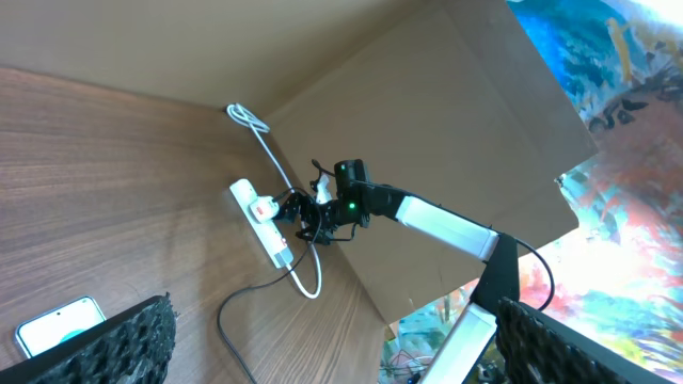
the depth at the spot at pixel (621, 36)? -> 2229 millimeters
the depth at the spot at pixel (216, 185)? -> 681 millimeters
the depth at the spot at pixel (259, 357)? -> 530 millimeters
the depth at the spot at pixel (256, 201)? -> 702 millimeters
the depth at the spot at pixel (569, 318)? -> 2463 millimeters
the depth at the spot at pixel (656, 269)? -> 2315 millimeters
